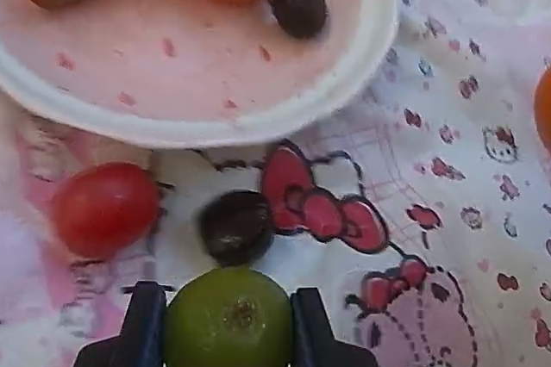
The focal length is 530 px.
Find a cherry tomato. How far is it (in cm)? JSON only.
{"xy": [103, 207], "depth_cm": 16.0}
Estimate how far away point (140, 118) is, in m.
0.172
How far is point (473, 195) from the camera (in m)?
0.200
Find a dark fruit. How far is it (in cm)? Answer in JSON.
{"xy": [237, 222], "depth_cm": 17.2}
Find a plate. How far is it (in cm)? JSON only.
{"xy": [156, 66], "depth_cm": 20.4}
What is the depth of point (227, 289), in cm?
11.1
